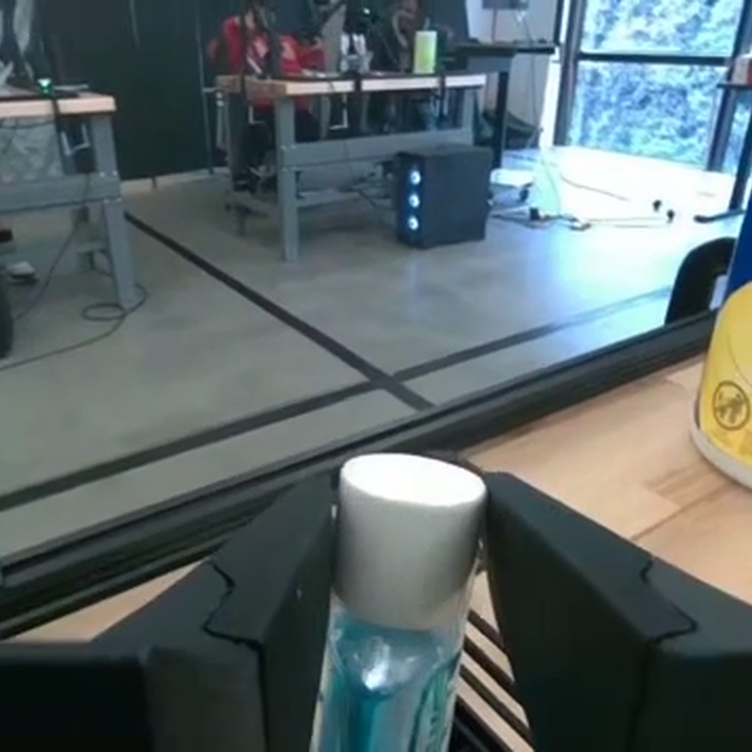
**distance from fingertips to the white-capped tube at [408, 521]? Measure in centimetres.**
1.5

